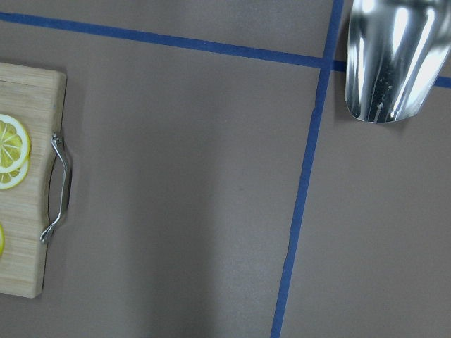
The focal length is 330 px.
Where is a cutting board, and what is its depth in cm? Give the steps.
Location: (32, 91)
Edge pixels: (33, 68), (33, 297)
Size in pixels = 297 - 68 = 229 px
True size ~ 24.3 cm
Depth = focal length * true size / size in pixels = 330 * 24.3 / 229 = 35.0 cm
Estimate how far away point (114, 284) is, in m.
0.36
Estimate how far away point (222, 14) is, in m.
0.33
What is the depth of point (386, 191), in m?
0.33
